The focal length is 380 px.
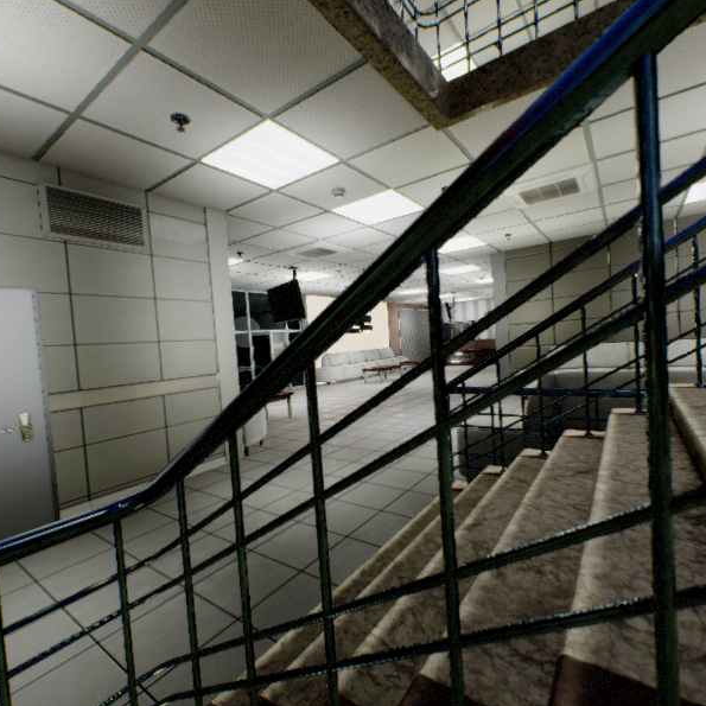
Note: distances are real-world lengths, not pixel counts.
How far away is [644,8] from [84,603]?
326cm

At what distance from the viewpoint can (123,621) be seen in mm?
1215

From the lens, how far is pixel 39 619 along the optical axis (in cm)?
211

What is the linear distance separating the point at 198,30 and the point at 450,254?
282 inches

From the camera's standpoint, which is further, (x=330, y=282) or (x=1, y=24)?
(x=330, y=282)

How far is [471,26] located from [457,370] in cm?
1144

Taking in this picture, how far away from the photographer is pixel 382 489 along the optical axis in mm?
3721

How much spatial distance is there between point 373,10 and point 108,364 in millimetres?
3713

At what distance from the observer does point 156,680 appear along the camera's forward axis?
1.67m

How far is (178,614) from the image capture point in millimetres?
2097

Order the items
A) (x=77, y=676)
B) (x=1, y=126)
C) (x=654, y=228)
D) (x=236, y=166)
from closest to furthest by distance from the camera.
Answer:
(x=654, y=228)
(x=77, y=676)
(x=1, y=126)
(x=236, y=166)

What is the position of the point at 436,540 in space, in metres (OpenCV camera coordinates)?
(0.45, 1.02, 2.06)

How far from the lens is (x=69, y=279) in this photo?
3581mm

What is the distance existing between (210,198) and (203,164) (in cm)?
84

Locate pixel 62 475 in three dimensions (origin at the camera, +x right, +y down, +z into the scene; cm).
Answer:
(-271, 114, 346)

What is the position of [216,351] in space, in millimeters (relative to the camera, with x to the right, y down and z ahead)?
(-1762, -15, 4850)

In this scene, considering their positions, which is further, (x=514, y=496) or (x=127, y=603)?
(x=514, y=496)

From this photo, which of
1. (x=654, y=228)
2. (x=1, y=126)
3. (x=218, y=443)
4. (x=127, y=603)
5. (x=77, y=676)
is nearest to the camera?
(x=654, y=228)

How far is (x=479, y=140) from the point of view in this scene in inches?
144

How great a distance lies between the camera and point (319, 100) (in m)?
2.88

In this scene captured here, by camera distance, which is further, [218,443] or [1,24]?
[1,24]

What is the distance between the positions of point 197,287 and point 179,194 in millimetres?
1071

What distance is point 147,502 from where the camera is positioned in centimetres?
123
